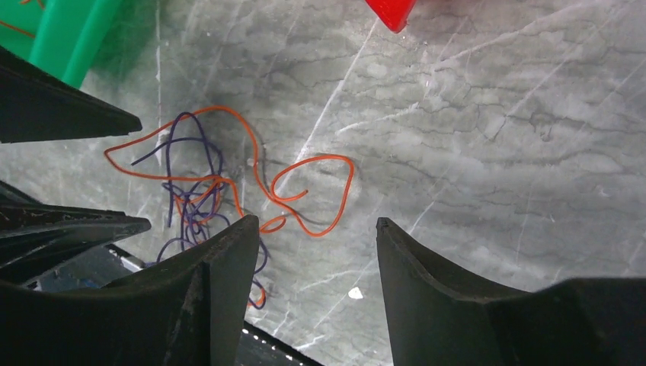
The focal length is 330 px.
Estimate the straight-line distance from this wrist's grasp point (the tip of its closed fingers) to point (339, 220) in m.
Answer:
0.051

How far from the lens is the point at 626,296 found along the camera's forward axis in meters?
0.032

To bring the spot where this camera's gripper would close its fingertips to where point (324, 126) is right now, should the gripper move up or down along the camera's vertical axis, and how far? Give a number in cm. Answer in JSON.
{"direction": "up", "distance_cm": 4.9}

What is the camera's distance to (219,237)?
0.113 m

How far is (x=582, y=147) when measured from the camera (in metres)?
0.137

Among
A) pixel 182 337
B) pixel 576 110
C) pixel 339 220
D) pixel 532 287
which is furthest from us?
pixel 339 220

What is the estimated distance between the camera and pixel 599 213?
0.463 ft

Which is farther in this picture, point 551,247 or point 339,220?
point 339,220

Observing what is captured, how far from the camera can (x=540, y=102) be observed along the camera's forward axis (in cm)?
13.9

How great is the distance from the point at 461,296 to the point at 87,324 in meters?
0.061

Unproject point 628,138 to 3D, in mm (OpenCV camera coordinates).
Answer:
(119, -17, 130)

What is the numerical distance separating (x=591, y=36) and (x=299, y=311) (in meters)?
0.220

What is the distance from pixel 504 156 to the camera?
0.495ft

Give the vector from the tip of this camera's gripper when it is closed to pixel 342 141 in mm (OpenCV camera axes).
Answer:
(13, -41, 34)

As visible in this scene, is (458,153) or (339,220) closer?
(458,153)

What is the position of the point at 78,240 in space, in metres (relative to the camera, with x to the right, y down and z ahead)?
(-0.128, 0.030, 0.167)

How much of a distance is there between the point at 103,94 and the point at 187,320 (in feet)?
0.835

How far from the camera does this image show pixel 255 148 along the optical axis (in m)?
0.210

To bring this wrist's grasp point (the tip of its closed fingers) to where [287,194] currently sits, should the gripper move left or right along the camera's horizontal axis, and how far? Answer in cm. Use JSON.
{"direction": "left", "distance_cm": 2.0}

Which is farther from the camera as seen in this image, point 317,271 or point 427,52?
point 317,271

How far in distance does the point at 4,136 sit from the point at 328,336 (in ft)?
0.752

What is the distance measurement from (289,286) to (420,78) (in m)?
0.160

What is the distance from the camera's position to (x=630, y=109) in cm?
12.7

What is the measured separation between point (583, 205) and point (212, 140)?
21.0 centimetres

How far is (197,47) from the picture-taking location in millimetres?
207

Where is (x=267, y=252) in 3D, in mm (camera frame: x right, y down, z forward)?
(-43, 50, 231)

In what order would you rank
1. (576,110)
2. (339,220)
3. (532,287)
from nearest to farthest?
(576,110)
(532,287)
(339,220)
